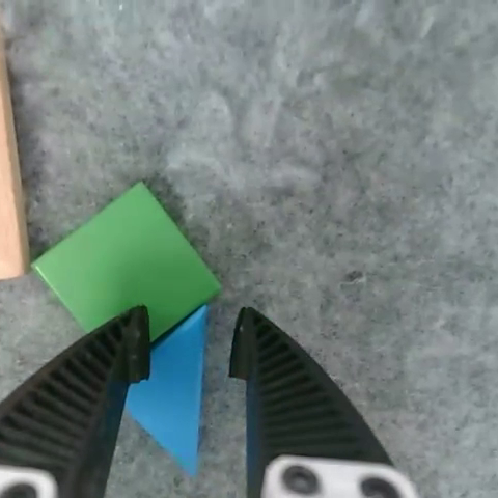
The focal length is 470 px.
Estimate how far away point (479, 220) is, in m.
0.14
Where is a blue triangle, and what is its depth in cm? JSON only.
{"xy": [165, 402], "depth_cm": 12.6}
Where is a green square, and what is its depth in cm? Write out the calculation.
Location: (128, 258)
Endpoints: (74, 316), (182, 235)
Apparent size = sqrt((182 - 74)^2 + (316 - 235)^2) = 135 px
Physical size: about 3.5 cm
Distance from the camera = focal length * physical size / apparent size = 470 * 3.5 / 135 = 12.2 cm
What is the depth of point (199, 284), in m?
0.12
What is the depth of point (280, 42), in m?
0.13
